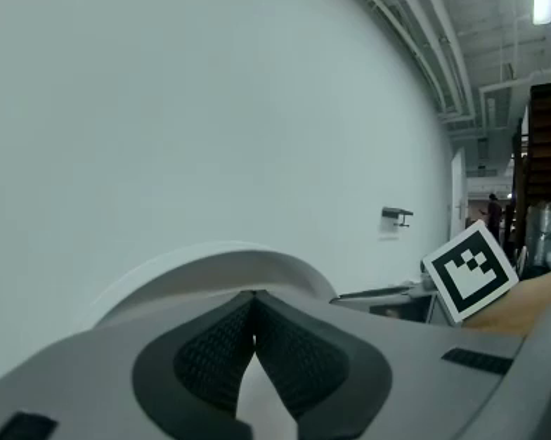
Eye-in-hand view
- So how far away from us is the spot at pixel (x=315, y=115) in this picture, in cm? A rough figure will do.
- 71 centimeters
- Could you tell me how far apart the spot at pixel (x=160, y=85) and the spot at pixel (x=232, y=194) really are, in cm? A rough figure will do.
- 32 centimeters
- Along the viewing direction, how far away is the spot at pixel (x=160, y=85), in cm? A rough figure will do.
- 37 centimeters
